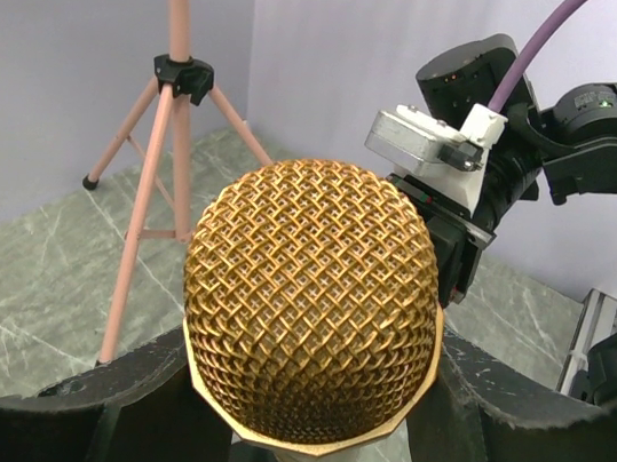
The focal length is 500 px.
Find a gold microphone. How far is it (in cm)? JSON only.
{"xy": [315, 316], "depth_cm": 7.7}
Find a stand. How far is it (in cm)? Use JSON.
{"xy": [183, 74], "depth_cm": 48.2}
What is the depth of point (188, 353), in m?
0.089
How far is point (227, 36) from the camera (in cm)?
84.6
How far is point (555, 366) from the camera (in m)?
0.636
